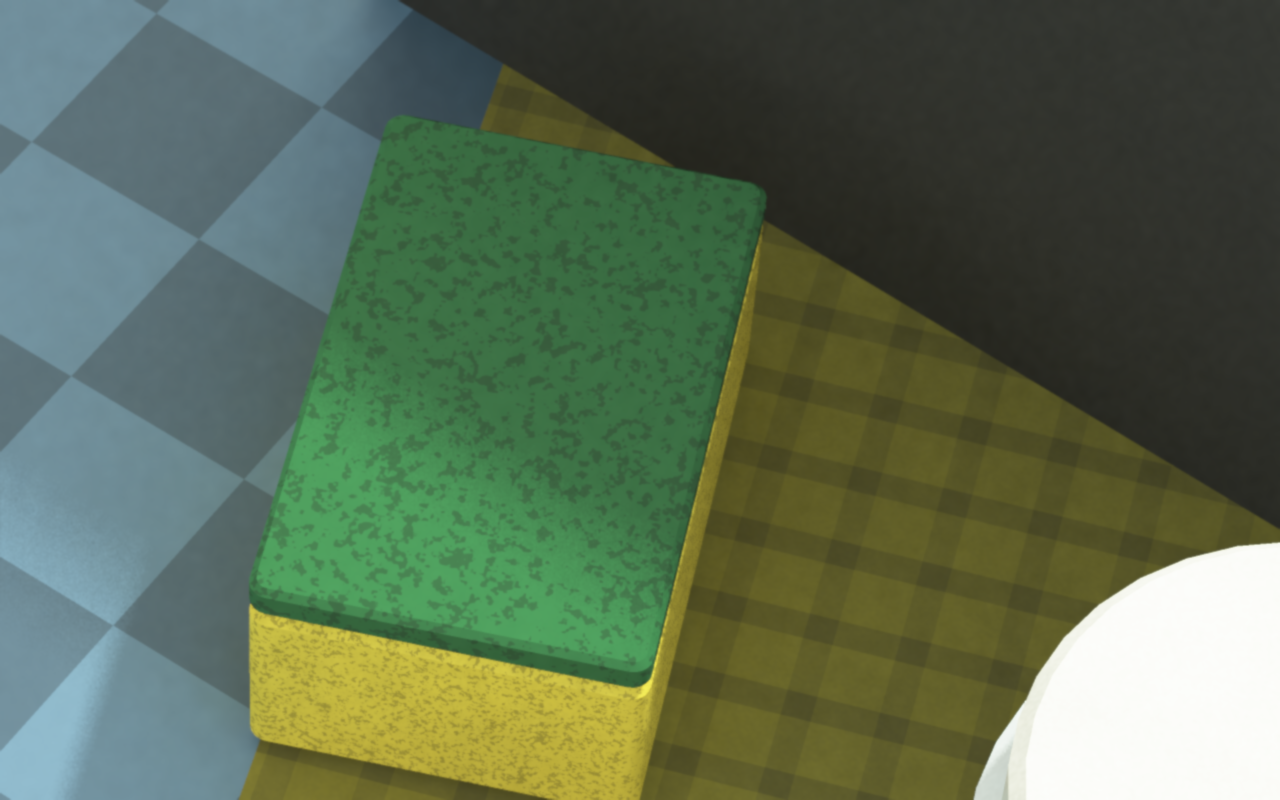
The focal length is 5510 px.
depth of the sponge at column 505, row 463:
30.7 inches
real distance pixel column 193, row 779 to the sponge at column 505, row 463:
2.6 inches
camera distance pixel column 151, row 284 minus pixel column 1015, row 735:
6.3 inches
